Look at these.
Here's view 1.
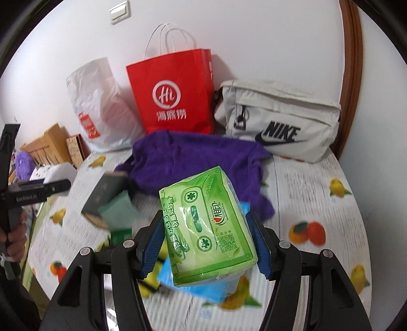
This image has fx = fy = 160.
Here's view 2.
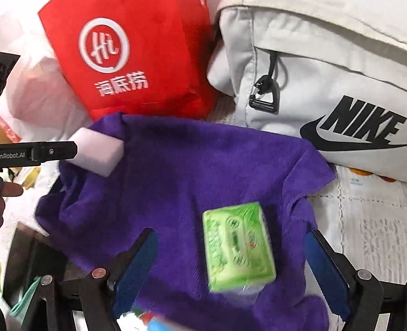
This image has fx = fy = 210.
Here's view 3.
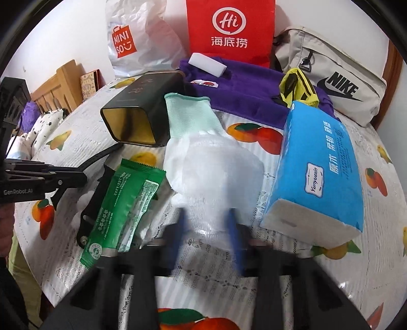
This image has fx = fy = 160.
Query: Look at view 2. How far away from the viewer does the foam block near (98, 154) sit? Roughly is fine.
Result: Estimated at 253 mm.
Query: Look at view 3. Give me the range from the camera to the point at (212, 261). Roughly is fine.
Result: I'd estimate 115 mm.
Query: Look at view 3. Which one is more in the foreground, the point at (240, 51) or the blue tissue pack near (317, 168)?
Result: I'd say the blue tissue pack near (317, 168).
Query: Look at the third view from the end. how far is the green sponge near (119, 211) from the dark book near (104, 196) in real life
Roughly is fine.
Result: About 54 mm apart.
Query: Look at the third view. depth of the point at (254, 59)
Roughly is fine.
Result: 319 mm.
